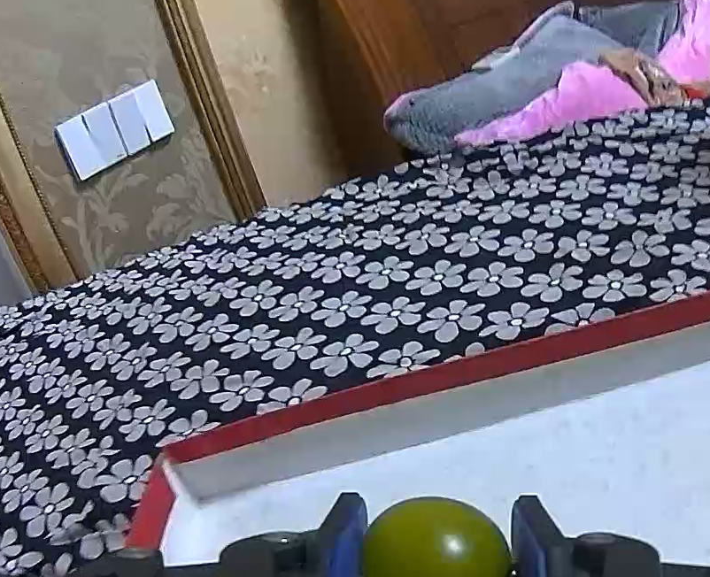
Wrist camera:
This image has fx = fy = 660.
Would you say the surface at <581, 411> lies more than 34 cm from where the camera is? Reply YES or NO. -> NO
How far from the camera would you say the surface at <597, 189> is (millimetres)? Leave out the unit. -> 450
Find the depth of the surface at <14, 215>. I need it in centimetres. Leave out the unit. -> 81.7
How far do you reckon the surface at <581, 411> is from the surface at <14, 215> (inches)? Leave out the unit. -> 31.7
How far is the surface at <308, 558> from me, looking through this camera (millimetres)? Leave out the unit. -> 98
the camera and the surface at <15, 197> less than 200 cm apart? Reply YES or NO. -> YES
